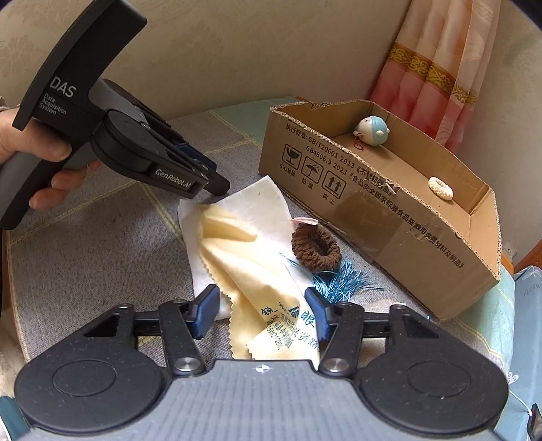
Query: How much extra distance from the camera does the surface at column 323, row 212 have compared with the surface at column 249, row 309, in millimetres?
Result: Approx. 77 millimeters.
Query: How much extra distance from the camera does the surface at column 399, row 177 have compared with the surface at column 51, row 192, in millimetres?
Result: Approx. 189 millimeters.
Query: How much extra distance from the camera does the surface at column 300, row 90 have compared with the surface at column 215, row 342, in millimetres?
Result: Approx. 343 millimeters.
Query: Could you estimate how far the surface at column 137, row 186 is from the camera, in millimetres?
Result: Approx. 230 millimeters.
